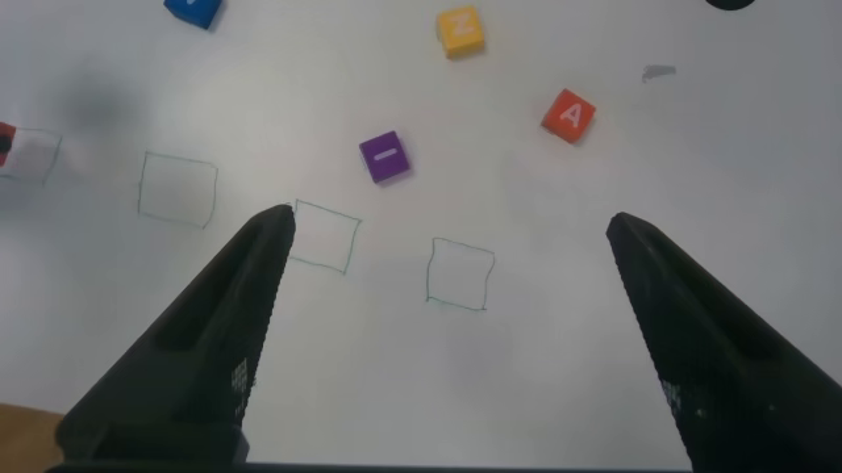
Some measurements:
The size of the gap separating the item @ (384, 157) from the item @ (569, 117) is 109 mm.
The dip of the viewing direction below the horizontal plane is 86 degrees.
